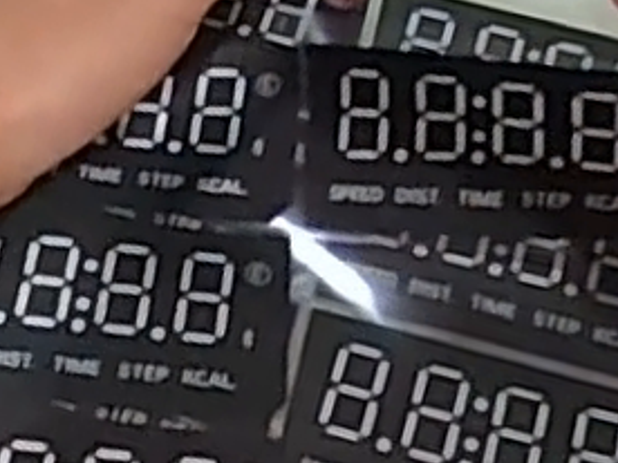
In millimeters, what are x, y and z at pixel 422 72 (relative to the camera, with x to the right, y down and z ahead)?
(27, -39, 344)

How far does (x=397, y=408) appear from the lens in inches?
13.06

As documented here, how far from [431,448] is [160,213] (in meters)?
0.09

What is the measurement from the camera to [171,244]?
1.123 ft

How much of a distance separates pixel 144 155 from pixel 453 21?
97 mm

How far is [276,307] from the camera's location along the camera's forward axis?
1.114 ft

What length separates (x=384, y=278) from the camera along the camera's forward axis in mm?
347

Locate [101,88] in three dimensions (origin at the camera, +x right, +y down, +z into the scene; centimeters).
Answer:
(-4.4, -3.1, 29.3)

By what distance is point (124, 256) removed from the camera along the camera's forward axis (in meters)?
0.34

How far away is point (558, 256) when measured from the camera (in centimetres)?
35.8

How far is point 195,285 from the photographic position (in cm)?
33.8

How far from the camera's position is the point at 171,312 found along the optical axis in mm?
334

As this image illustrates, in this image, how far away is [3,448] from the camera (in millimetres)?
310

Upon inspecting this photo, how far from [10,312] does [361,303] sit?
0.09 metres

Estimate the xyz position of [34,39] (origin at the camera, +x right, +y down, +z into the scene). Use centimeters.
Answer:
(-5.8, -4.1, 28.8)
